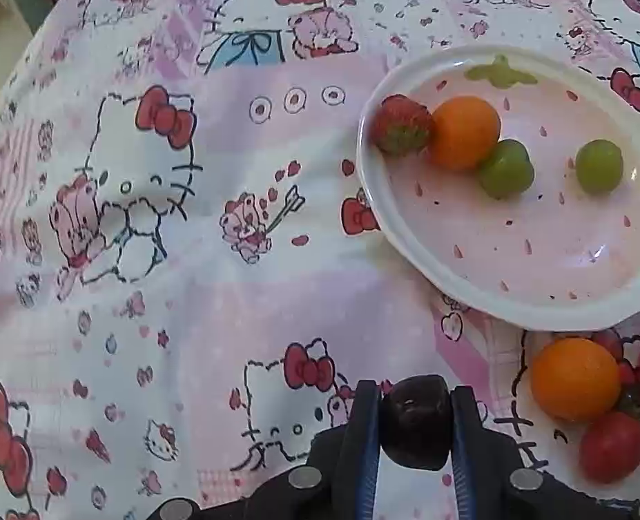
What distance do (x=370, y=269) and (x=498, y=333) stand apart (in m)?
0.069

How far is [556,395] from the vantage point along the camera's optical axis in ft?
0.498

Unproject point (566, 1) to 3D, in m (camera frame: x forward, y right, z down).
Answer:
(0.285, 0.205, -0.243)

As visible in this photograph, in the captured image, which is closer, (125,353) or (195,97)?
(125,353)

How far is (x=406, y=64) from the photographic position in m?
0.239

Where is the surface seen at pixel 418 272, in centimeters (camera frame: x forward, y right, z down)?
(19.8, 4.6, 0.6)

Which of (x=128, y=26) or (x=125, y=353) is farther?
(x=128, y=26)

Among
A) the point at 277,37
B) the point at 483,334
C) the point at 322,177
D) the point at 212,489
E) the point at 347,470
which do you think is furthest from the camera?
the point at 277,37

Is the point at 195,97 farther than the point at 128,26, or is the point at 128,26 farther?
the point at 128,26

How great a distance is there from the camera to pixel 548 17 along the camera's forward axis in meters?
0.275

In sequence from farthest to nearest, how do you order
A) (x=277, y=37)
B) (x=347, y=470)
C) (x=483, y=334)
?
(x=277, y=37)
(x=483, y=334)
(x=347, y=470)

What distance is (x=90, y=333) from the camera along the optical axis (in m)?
0.184

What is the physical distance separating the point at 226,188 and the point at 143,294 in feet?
0.259

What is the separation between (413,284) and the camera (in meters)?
0.196

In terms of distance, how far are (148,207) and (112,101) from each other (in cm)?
8.2

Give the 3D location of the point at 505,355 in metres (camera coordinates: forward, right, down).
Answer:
(0.186, 0.088, 0.046)

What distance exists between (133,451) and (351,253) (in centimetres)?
14.2

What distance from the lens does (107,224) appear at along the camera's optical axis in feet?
0.741

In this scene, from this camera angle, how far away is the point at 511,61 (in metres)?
0.247

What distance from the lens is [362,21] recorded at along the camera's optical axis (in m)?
0.273

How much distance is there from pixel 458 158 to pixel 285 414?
0.153m

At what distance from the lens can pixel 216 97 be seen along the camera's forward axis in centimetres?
24.5

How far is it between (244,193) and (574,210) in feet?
0.635
